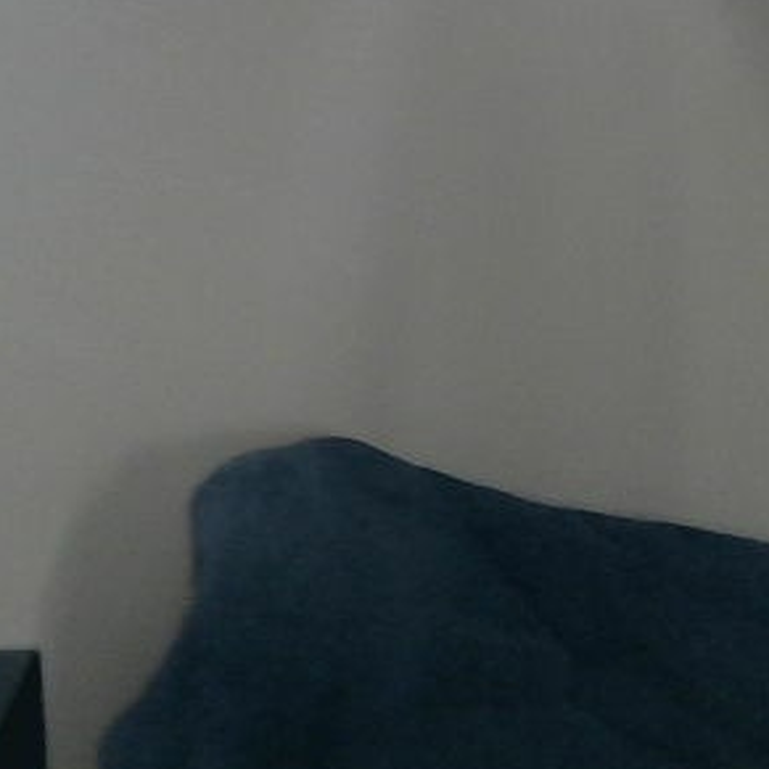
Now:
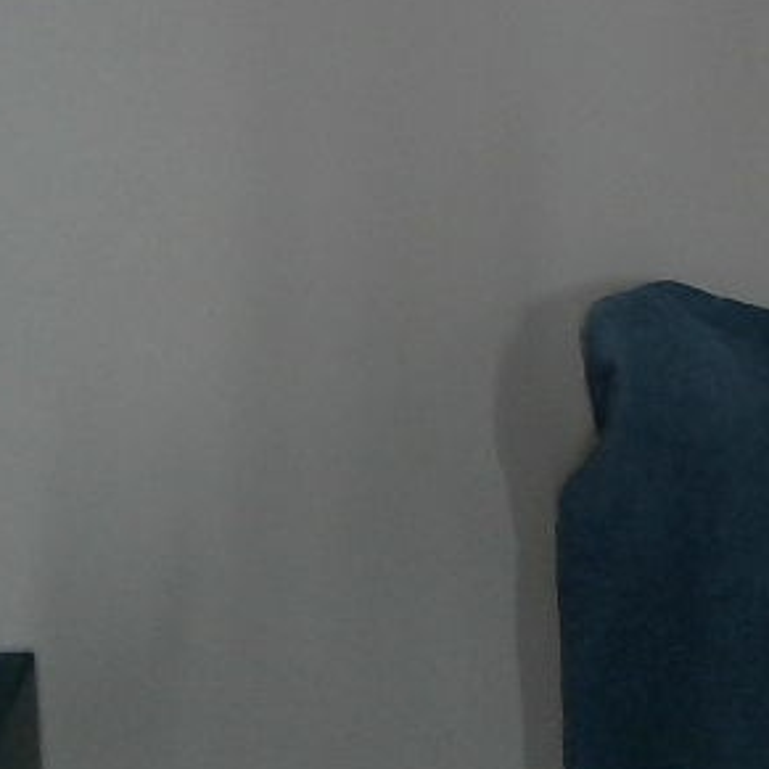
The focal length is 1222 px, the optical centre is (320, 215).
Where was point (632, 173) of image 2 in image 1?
[321, 288]
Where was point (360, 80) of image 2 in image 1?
out of view
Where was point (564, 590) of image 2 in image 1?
out of view
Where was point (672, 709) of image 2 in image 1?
out of view
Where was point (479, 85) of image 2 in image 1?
[118, 154]
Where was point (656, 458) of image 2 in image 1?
[246, 698]
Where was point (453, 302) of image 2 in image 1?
[2, 444]
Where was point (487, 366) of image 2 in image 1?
[34, 538]
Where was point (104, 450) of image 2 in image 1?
out of view
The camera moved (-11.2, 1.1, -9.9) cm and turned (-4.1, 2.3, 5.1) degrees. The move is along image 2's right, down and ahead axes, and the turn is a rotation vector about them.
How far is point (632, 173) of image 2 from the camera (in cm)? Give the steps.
In image 1: (321, 288)
Lens distortion: small
Corrected for the turn = (321, 288) rotated by (4.1, -2.3, -5.1) degrees = (275, 202)
Disparity in x = 275 − 632 = -357 px
Pixels from centre = 275 − 320 = -45 px
Depth = (focal length × move right − pixels from centre × move ahead) ÷ disparity = (1222 × (-11.2) − (-45) × (-9.9)) ÷ (-357) = (-13686.4 − 445.5) ÷ (-357) = -14131.9 ÷ (-357) = 39.6 cm
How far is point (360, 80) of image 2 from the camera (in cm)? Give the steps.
In image 1: out of view, so can't triangulate
Depth by eye ≈ 37.1 cm
